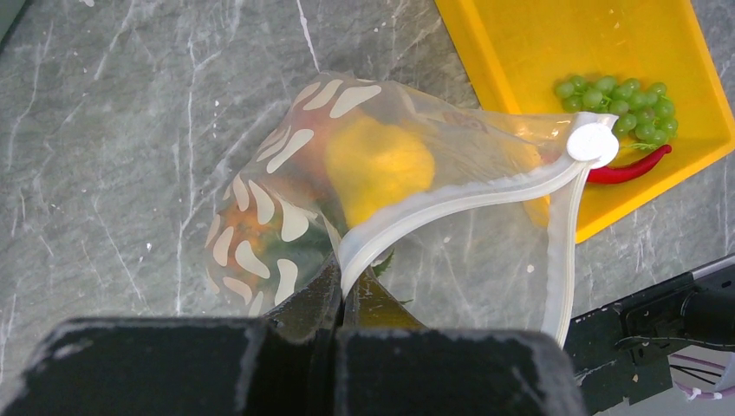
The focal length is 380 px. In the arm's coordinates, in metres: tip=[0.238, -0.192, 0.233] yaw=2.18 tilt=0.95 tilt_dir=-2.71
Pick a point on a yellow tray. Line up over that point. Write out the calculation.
Yellow tray: pixel (527, 42)
Spot straight below the gripper: (305, 237)
Offset right in the picture ≈ 0.239 m
Offset up in the picture ≈ 0.219 m
Picture right, in the arm's axes = (cos(yaw), sin(yaw)) = (cos(2.18), sin(2.18)) = (-0.572, 0.820)
Picture up, in the arm's axes = (-sin(yaw), cos(yaw)) = (-0.820, -0.572)
Move = offset right × picture right + offset up × picture up = 0.239 × (-0.572, 0.820) + 0.219 × (-0.820, -0.572) = (-0.316, 0.071) m
Goal = tip + move = (0.238, -0.192) + (-0.316, 0.071) = (-0.078, -0.121) m
Distance to move = √((-0.316)² + 0.071²) = 0.324 m
Lined up before the move (within 0.02 m)? 0.324 ≥ 0.02, so no
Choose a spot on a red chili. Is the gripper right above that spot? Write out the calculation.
Red chili: pixel (641, 165)
Spot straight below the gripper: (305, 237)
Offset right in the picture ≈ 0.364 m
Offset up in the picture ≈ 0.084 m
Picture right, in the arm's axes = (cos(yaw), sin(yaw)) = (cos(2.18), sin(2.18)) = (-0.572, 0.820)
Picture up, in the arm's axes = (-sin(yaw), cos(yaw)) = (-0.820, -0.572)
Move = offset right × picture right + offset up × picture up = 0.364 × (-0.572, 0.820) + 0.084 × (-0.820, -0.572) = (-0.277, 0.250) m
Goal = tip + move = (0.238, -0.192) + (-0.277, 0.250) = (-0.039, 0.058) m
Distance to move = √((-0.277)² + 0.250²) = 0.373 m
Lined up (within 0.02 m)? 0.373 ≥ 0.02, so no
